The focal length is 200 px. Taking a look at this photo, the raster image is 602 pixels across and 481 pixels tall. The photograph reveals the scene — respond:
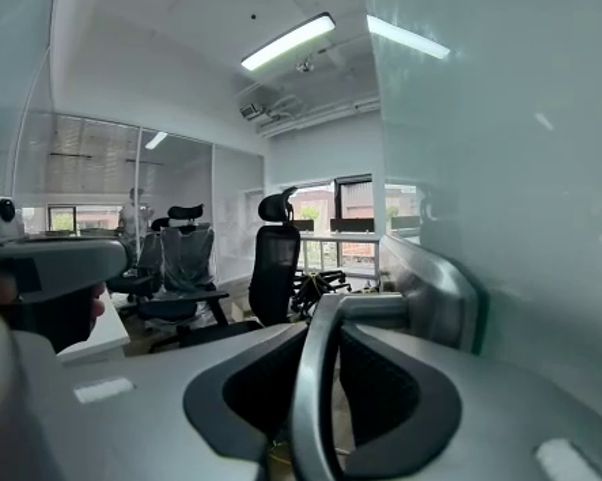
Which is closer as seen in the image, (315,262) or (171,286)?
(171,286)

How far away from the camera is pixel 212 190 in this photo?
3.686 meters

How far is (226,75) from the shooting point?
3.202m

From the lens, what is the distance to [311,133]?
3963mm

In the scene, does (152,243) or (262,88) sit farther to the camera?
(262,88)

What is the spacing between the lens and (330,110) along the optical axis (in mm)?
3251

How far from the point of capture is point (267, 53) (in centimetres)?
187.0

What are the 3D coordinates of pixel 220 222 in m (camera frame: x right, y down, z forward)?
(-1.547, -0.340, 3.888)

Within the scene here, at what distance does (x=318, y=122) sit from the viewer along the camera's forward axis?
11.948 feet

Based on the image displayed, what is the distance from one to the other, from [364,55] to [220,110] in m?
2.818

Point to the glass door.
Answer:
[553,151]

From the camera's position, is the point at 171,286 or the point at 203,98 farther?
the point at 203,98

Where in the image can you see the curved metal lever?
(309, 417)

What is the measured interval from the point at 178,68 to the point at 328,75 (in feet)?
8.843

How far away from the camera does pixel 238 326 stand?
3.992 ft

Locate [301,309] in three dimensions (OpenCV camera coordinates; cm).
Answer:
(-1.0, 77.8, 228.8)

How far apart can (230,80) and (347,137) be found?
262.8 cm

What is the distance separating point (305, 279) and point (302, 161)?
2784 mm

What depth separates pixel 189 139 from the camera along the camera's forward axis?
3.193 meters
